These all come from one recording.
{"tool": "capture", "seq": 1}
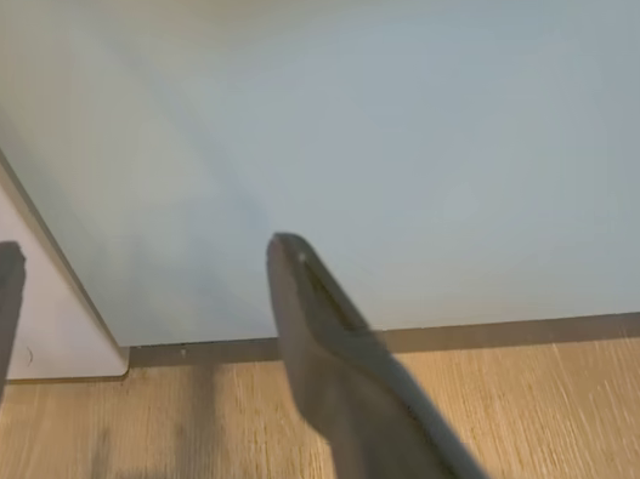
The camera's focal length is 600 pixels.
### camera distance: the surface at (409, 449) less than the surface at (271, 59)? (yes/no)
Yes.

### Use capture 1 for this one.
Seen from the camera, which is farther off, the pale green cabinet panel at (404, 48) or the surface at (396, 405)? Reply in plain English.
It's the pale green cabinet panel at (404, 48).

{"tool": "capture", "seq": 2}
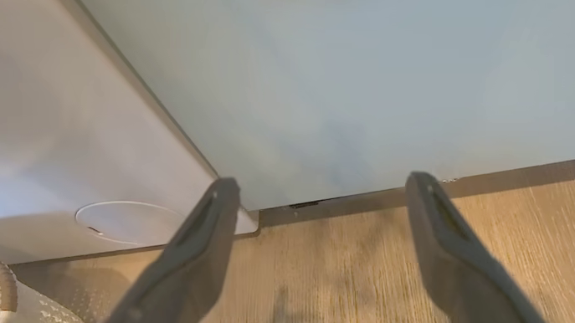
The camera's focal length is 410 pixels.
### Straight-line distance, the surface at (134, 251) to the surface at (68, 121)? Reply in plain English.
0.279 m or so.

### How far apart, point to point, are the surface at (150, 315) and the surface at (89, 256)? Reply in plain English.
Estimated: 0.533 m.

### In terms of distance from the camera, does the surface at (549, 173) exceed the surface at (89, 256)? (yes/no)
No.

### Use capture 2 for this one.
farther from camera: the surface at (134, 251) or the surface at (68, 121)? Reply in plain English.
The surface at (134, 251), by depth.

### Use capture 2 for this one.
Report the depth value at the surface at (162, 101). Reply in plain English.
Depth: 0.276 m.

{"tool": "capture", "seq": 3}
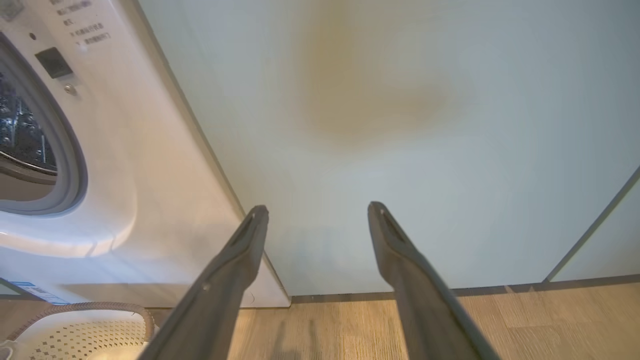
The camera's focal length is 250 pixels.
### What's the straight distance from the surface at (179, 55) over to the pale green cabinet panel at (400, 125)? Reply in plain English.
That's roughly 0.178 m.

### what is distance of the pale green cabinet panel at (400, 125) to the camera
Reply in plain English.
0.208 m, roughly.

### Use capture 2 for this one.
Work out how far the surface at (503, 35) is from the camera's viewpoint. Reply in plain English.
About 0.232 m.

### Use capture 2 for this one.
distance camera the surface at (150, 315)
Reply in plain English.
I'd say 0.071 m.

